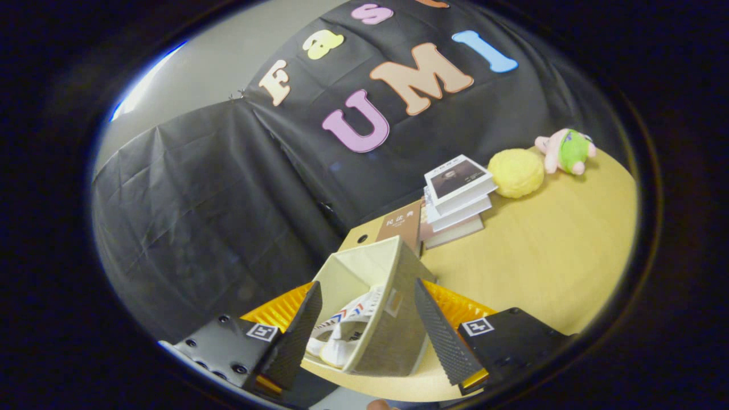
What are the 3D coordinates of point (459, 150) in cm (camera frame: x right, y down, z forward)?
(42.3, -33.6, 76.2)

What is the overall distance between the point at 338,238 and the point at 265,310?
1.077 metres

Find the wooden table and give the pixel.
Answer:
(541, 256)

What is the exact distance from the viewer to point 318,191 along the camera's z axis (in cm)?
115.1

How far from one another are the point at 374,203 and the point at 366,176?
7.46 inches

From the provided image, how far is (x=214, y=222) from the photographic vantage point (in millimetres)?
644

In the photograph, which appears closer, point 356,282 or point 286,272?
point 356,282

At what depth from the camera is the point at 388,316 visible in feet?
0.692

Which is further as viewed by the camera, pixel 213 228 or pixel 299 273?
pixel 299 273

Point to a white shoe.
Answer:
(345,330)

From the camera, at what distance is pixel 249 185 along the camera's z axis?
86.1 centimetres

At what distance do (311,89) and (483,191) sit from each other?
1.046m

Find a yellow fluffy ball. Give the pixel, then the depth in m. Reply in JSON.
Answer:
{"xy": [515, 172], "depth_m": 0.360}

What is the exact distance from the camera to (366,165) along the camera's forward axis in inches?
39.23

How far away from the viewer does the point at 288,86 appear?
823 millimetres

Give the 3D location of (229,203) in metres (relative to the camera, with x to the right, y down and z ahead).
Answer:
(-0.692, -0.053, 0.736)

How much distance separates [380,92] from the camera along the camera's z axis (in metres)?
0.715

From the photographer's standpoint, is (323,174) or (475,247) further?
(323,174)

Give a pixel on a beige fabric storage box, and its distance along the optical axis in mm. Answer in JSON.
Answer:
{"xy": [393, 324], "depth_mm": 210}

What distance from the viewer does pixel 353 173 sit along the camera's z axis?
41.27 inches

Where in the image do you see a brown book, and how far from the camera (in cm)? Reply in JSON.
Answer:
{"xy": [401, 224], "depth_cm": 64.1}

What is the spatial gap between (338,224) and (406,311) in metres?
0.977
